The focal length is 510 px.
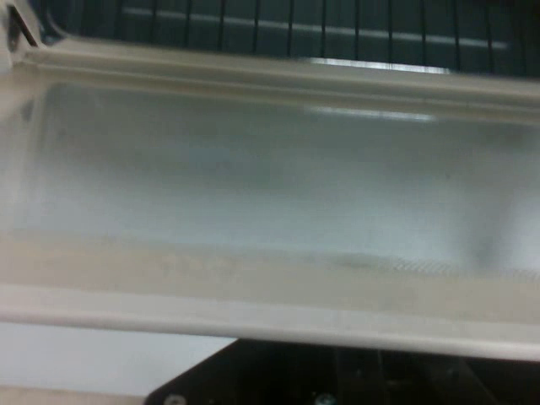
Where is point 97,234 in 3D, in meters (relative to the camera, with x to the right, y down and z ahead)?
(-0.114, 0.021, 0.339)

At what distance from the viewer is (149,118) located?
1.198 ft

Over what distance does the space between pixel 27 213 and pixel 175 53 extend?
14.4cm

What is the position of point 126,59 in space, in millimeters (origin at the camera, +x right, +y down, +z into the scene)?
(-94, -93, 336)

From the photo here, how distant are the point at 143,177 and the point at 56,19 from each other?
0.115 meters

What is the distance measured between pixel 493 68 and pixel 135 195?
0.271 meters

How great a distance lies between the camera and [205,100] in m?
0.367

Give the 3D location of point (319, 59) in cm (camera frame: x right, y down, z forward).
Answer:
(3.5, -10.3, 37.0)

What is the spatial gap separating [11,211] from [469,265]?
30.7cm

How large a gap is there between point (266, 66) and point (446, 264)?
17.9cm

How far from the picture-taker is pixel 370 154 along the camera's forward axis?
364 mm

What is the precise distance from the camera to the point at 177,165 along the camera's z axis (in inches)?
13.98

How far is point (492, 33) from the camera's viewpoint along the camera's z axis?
1.256 feet

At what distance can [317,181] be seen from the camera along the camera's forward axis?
1.170ft

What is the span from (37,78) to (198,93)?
4.28 inches

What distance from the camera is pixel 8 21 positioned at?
30.3 centimetres

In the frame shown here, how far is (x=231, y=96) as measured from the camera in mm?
364

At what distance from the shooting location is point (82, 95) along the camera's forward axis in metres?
0.365
